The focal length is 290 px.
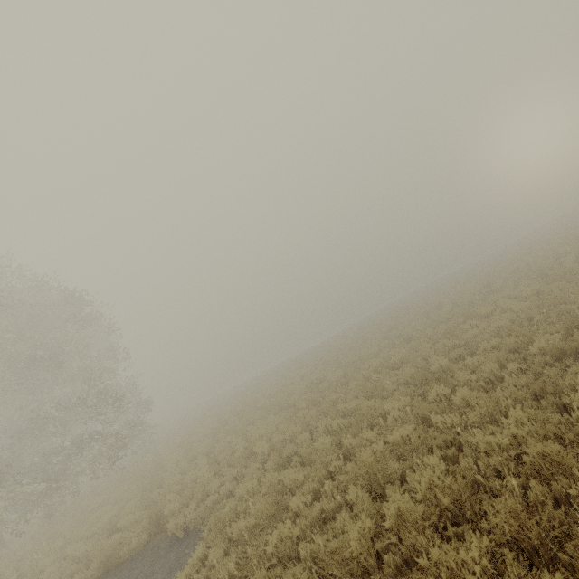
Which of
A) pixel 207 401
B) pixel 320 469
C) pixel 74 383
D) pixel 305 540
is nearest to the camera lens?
pixel 305 540

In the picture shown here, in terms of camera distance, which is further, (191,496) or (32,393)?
(32,393)

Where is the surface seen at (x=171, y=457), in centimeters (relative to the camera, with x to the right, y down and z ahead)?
(-737, 1048, 1808)

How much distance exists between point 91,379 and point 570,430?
2276 centimetres

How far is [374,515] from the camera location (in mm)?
4914

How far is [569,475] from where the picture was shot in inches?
157

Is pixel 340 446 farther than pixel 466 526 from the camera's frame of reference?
Yes

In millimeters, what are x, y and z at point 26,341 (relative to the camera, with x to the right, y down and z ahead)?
(-14369, 2844, 15828)

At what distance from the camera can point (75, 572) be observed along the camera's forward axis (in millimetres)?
9219

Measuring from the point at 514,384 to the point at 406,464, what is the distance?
3.29 metres

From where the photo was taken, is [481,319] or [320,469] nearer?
[320,469]

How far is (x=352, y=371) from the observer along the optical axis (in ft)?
50.5

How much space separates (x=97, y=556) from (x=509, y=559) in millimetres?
11010

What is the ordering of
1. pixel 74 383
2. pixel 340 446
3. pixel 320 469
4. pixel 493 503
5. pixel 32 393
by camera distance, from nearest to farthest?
pixel 493 503, pixel 320 469, pixel 340 446, pixel 32 393, pixel 74 383

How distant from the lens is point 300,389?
1762 centimetres

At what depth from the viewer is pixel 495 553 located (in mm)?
3363

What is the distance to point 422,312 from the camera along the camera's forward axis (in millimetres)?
22422

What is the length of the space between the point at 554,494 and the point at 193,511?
9.70 m

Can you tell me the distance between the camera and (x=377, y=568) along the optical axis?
438cm

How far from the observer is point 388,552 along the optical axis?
14.8ft
